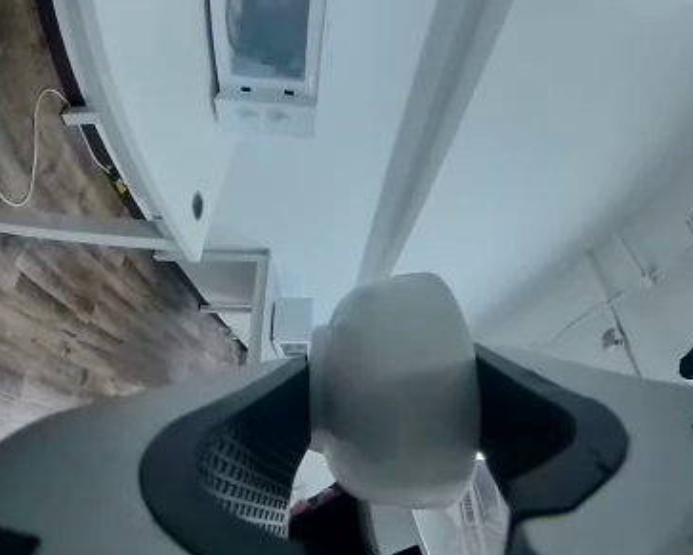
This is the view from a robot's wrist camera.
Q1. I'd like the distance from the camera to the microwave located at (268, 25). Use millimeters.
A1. approximately 437 mm

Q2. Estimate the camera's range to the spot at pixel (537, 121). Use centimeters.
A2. approximately 76 cm

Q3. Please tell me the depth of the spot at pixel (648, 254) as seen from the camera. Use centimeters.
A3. approximately 124 cm

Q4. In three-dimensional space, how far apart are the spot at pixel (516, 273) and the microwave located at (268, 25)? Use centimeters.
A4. approximately 214 cm

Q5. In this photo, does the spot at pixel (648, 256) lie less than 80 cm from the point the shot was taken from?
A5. nope

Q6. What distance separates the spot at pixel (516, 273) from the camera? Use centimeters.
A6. approximately 194 cm

